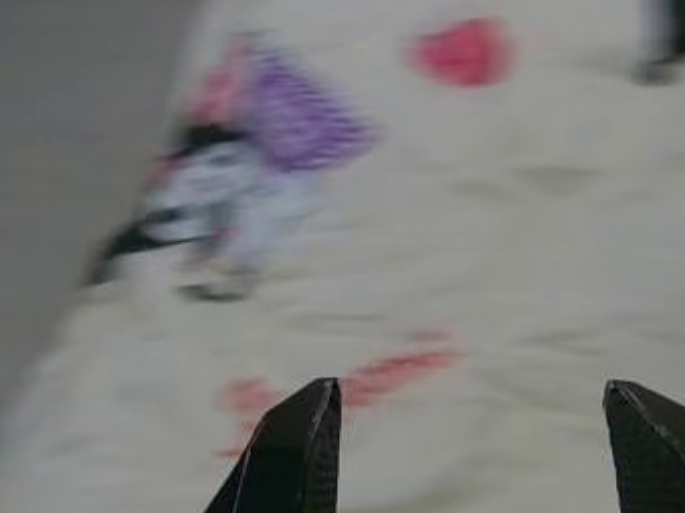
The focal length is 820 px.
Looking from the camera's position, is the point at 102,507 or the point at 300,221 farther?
the point at 300,221

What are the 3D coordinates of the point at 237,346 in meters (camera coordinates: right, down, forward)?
(-0.061, 0.054, 0.483)

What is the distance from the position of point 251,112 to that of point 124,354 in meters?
0.202

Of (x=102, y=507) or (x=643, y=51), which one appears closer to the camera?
(x=102, y=507)

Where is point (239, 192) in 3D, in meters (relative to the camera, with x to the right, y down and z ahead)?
(-0.068, -0.041, 0.558)

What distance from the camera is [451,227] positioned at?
51.3 cm

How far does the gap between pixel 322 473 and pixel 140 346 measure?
0.420m

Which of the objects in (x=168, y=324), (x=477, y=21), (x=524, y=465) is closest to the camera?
(x=524, y=465)

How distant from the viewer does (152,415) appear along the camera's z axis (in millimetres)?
464

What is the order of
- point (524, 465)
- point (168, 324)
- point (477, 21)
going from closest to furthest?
point (524, 465) < point (168, 324) < point (477, 21)

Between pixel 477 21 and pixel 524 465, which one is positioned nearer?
pixel 524 465

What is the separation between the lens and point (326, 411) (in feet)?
0.330

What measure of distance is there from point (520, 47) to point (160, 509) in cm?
39.7

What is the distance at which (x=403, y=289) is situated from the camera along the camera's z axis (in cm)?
48.9

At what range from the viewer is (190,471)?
1.432 feet

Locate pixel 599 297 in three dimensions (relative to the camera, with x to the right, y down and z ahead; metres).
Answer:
(0.147, 0.024, 0.460)

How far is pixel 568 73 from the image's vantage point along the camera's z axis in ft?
1.881

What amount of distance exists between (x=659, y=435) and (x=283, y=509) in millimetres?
44

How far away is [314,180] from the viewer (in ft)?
1.797

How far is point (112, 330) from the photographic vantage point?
0.519m

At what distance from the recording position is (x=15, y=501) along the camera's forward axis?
0.458m

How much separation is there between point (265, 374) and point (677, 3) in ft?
1.295

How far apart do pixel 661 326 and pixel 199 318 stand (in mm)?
269
